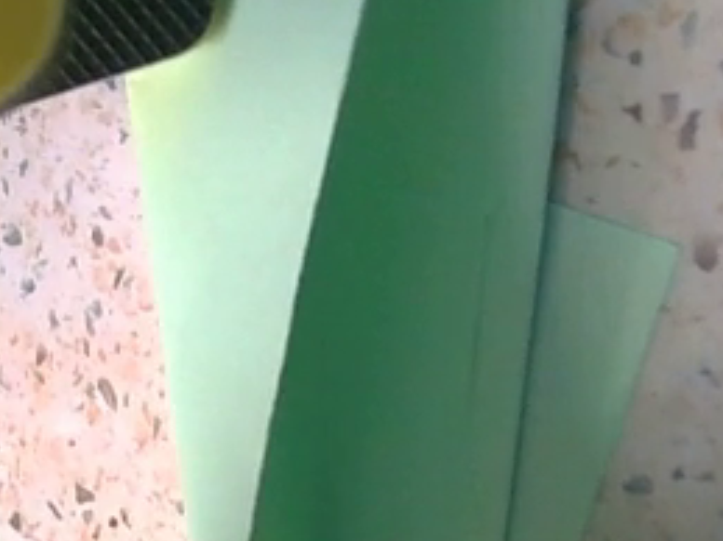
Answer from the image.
- What's the camera depth reading for the point at column 475, row 503?
[1] 20.3 centimetres
[2] 43.5 centimetres
[3] 9.5 centimetres
- 3
- is the point at column 347, row 489 further away than 6 centimetres from cam
[1] No
[2] Yes
- 2
- Given the point at column 46, row 107 and the point at column 475, row 514, return the one farther from the camera.
[1] the point at column 46, row 107
[2] the point at column 475, row 514
- 1
- How far from the camera would you say the point at column 79, row 26 is?
[1] 3.2 centimetres
[2] 8.8 centimetres
[3] 14.5 centimetres
[4] 5.3 centimetres
- 2
- Estimate the distance between the camera and the point at column 517, row 478.
[1] 9.4 centimetres
[2] 14.3 centimetres
[3] 21.7 centimetres
- 1
- Checking: how far is the point at column 517, row 210 from my camera right now?
[1] 5.3 centimetres
[2] 9.2 centimetres
[3] 15.8 centimetres
[4] 3.1 centimetres
- 2
- Could you tell me how far apart the point at column 475, row 514 and the point at column 46, row 107 really are?
[1] 8.3 centimetres
[2] 1.8 centimetres
[3] 5.0 centimetres
[4] 3.0 centimetres
- 1
